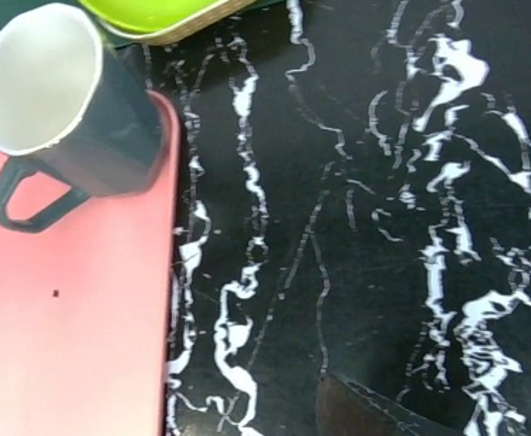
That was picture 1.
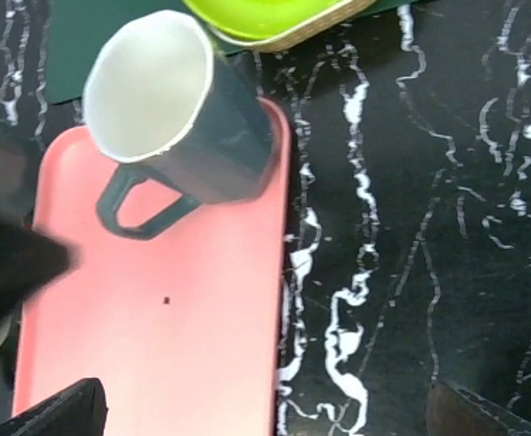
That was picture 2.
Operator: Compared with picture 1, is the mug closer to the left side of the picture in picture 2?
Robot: no
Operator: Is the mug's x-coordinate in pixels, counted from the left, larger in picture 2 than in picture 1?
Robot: yes
